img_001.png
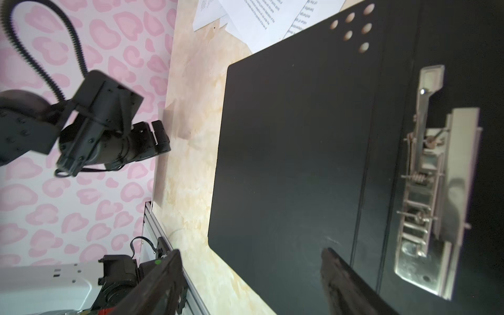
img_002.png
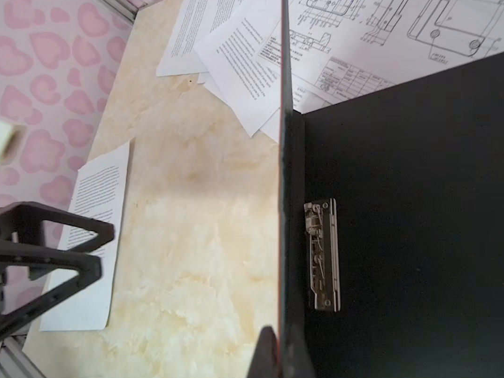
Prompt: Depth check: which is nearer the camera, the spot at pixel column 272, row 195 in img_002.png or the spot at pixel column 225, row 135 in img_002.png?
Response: spot at pixel column 272, row 195 in img_002.png

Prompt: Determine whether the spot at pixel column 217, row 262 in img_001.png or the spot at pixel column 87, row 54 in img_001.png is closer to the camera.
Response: spot at pixel column 217, row 262 in img_001.png

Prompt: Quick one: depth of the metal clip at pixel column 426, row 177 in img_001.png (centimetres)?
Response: 11.9

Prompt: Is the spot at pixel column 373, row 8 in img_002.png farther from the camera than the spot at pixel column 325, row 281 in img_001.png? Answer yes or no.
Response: Yes

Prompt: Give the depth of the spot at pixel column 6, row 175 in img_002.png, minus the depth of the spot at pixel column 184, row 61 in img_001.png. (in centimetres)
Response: 20.5

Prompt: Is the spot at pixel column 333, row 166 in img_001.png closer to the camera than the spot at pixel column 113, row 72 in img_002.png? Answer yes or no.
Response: Yes

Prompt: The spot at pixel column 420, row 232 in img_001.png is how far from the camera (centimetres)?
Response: 12.0

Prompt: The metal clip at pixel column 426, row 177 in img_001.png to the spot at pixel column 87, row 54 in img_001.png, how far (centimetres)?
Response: 76.5

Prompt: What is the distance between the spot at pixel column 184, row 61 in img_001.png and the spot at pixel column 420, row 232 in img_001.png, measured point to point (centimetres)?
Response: 54.3

